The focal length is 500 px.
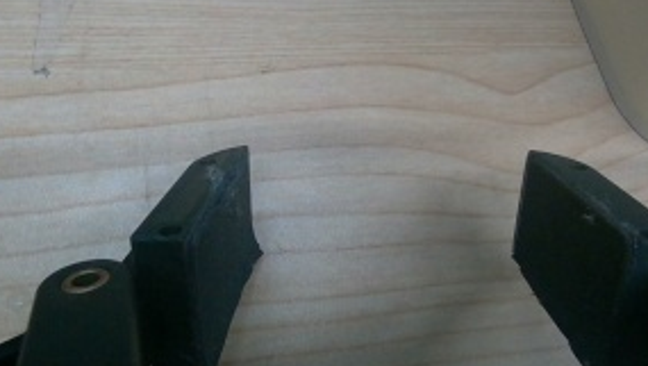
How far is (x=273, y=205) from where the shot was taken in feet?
0.381

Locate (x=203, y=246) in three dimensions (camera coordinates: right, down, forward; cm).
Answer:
(-1.7, 0.9, 7.1)

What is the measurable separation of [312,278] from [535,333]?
1.98 inches

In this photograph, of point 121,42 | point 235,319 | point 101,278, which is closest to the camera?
point 101,278

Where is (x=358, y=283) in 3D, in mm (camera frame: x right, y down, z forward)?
(8, 22, 110)

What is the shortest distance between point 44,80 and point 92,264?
0.259ft

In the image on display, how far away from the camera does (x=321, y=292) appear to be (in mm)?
108

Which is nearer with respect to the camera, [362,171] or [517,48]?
[362,171]

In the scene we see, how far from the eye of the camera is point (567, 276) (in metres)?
0.079

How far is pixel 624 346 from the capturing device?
0.070 metres

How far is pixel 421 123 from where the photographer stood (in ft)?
0.422

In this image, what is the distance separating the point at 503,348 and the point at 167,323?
72 mm

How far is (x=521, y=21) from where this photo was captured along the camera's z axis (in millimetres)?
147

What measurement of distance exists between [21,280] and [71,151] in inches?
1.22

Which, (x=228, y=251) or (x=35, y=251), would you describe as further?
(x=35, y=251)

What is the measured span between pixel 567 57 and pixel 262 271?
0.108 meters

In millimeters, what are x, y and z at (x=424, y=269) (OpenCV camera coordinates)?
(23, 20, 112)

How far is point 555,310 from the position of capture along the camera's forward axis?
83 mm

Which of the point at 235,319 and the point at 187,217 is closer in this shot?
the point at 187,217

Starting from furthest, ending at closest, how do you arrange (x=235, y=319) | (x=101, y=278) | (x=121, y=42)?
(x=121, y=42)
(x=235, y=319)
(x=101, y=278)

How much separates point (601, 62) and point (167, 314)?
0.457 feet

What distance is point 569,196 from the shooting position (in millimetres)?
79

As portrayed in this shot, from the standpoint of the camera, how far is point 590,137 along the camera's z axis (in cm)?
13.1
